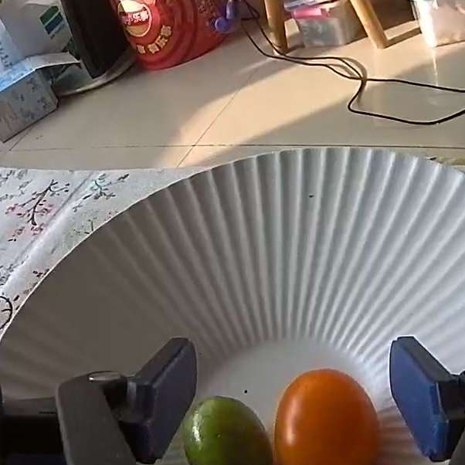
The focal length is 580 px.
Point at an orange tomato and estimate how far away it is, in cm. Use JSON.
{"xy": [324, 418], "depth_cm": 15.6}
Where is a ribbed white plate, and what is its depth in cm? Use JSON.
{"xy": [298, 261], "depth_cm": 22.0}
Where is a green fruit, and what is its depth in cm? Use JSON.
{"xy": [225, 442], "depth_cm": 16.0}
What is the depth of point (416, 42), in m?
1.055
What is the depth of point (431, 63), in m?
0.986
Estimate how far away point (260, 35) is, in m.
1.249
